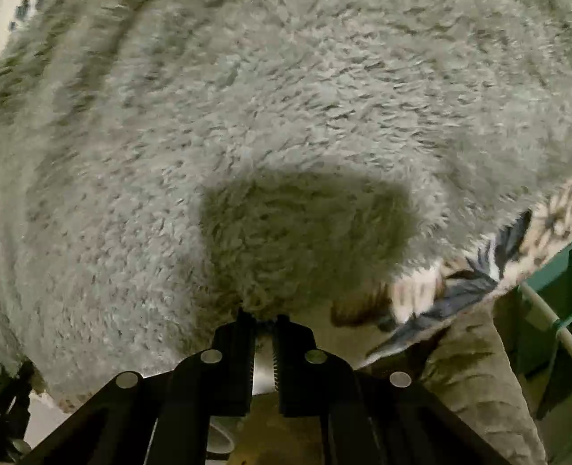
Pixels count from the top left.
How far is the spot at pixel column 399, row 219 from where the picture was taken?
Approximately 0.090m.

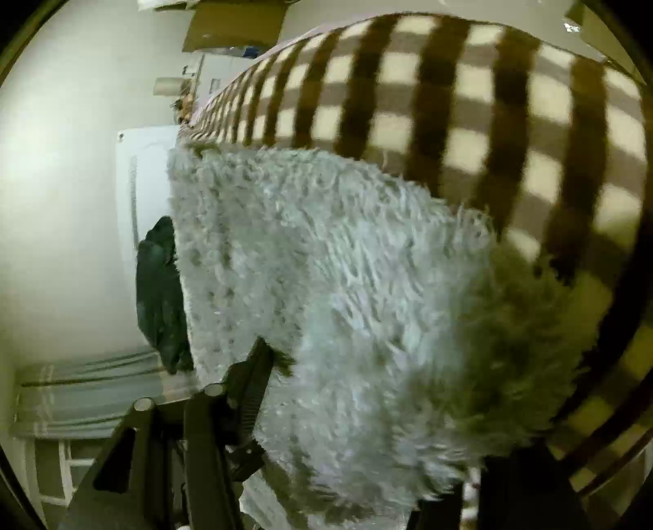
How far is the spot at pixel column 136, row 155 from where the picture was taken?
Approximately 1.157m.

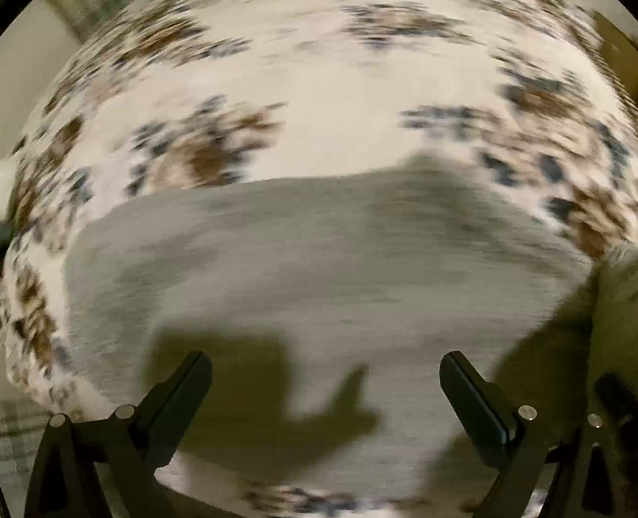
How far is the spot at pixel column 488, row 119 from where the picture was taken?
Approximately 0.213m.

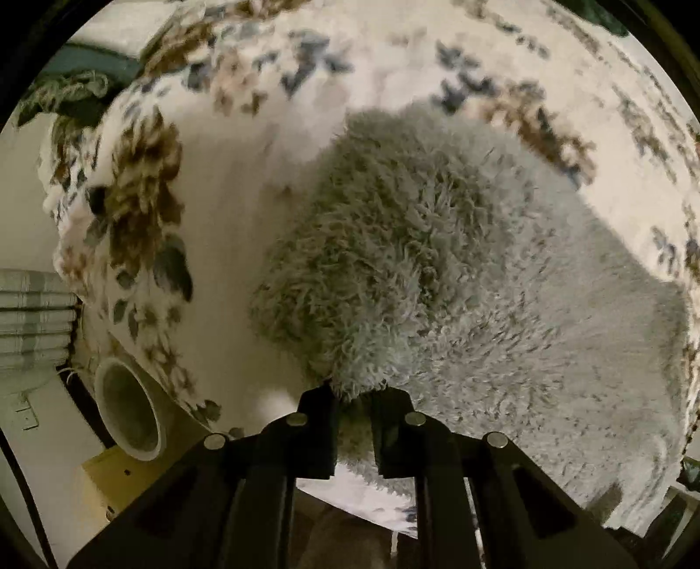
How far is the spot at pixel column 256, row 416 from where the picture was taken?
Approximately 0.158m.

